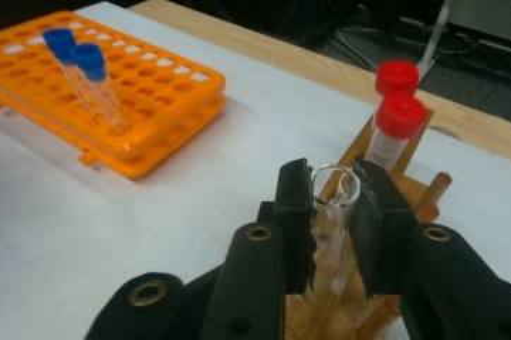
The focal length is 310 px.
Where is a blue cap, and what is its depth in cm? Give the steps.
Location: (87, 54)
Endpoints: (81, 67), (101, 54)
Apparent size = sqrt((101 - 81)^2 + (67 - 54)^2) = 24 px
Actual size: about 1.5 cm
Distance from the camera = focal length * actual size / apparent size = 310 * 1.5 / 24 = 19.4 cm
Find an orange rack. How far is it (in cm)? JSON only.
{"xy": [168, 88], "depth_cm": 27.3}
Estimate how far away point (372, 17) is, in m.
1.901
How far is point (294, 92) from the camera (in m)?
0.360
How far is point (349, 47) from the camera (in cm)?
172.6
